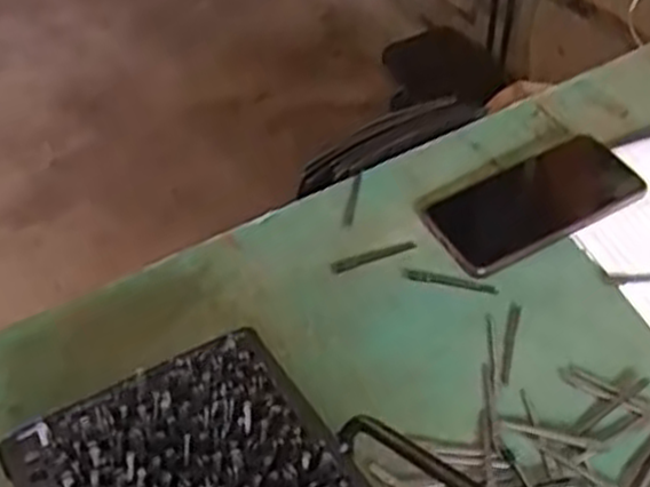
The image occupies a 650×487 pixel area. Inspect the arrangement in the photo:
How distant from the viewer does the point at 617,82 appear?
775 millimetres

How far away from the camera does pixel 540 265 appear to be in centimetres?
62.2

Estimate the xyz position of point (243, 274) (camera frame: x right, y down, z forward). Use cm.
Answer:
(-5.8, 2.2, 61.6)

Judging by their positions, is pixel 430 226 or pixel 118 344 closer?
pixel 118 344

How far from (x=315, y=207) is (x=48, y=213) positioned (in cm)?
99.2

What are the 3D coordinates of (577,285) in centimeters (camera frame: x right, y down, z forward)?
(17.9, 3.0, 61.2)

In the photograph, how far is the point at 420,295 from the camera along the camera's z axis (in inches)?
23.94

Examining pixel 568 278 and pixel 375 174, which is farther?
pixel 375 174

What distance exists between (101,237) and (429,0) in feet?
2.616

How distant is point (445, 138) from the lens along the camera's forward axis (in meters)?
0.719

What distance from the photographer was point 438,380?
55.2 centimetres

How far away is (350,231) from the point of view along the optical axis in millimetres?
649

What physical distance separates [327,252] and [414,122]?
0.155 metres

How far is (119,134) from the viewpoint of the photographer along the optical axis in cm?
162.1

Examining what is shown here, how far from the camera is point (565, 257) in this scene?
24.65 inches

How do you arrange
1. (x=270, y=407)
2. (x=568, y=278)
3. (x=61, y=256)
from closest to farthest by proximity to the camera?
(x=270, y=407) → (x=568, y=278) → (x=61, y=256)

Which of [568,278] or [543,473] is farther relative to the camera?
[568,278]

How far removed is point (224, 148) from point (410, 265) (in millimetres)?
1070

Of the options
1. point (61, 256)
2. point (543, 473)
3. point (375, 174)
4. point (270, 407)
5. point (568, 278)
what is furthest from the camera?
point (61, 256)

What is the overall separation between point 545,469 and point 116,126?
4.197ft

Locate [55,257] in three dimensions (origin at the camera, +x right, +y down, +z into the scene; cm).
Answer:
(-47.1, 2.5, 154.5)

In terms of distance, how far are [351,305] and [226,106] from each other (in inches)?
44.84

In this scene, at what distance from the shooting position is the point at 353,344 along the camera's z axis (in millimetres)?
578
